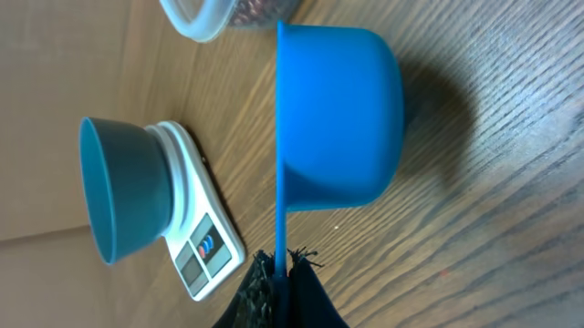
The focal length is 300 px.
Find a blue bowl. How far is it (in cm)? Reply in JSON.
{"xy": [124, 169], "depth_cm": 28.0}
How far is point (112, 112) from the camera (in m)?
0.66
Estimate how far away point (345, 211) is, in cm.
20.5
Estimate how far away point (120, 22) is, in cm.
52.4
